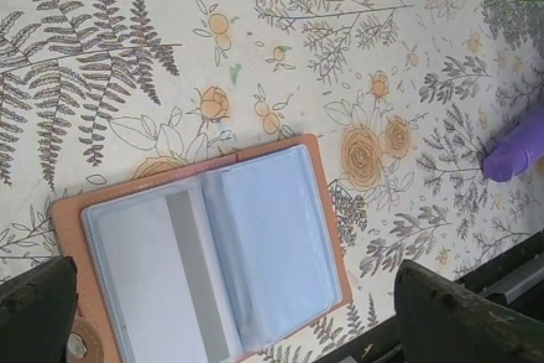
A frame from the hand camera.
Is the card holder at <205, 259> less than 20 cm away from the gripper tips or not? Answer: Yes.
